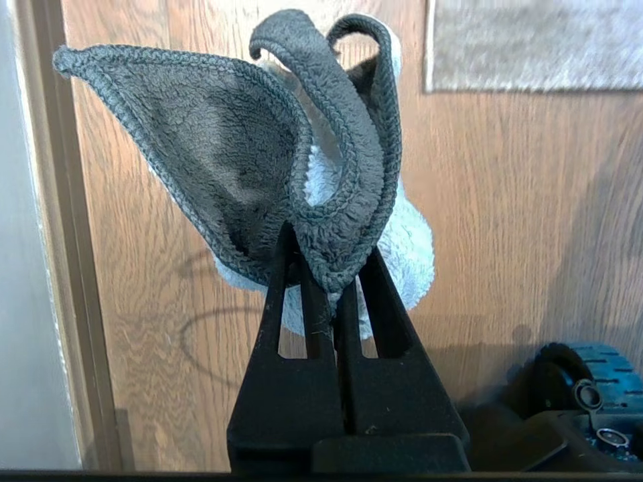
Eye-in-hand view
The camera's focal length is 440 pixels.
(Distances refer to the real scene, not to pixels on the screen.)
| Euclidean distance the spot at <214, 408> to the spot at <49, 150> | 38.5 cm |
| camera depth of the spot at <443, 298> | 57.2 cm |
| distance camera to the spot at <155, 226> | 52.1 cm |
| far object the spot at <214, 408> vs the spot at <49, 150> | the spot at <214, 408> |
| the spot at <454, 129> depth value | 52.0 cm |
